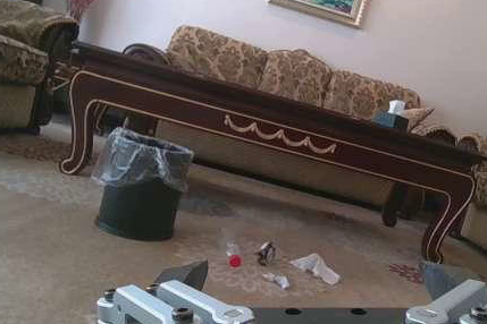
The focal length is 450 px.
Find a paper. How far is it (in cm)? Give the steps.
Location: (312, 263)
Opposite edges: (302, 258), (340, 278)
Size in the image = √((340 − 302)² + (278 − 258)²) = 43 px
Physical size ≈ 13.0 cm
Depth = focal length × physical size / size in the image = 450 × 13.0 / 43 = 136.0 cm
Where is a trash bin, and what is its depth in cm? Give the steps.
Location: (141, 170)
Opposite edges: (92, 173), (178, 199)
Size in the image = √((178 − 92)² + (199 − 173)²) = 90 px
Physical size ≈ 24.6 cm
Depth = focal length × physical size / size in the image = 450 × 24.6 / 90 = 123.0 cm
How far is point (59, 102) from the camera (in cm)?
317.6
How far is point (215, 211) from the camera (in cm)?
177.2
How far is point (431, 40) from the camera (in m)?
3.77
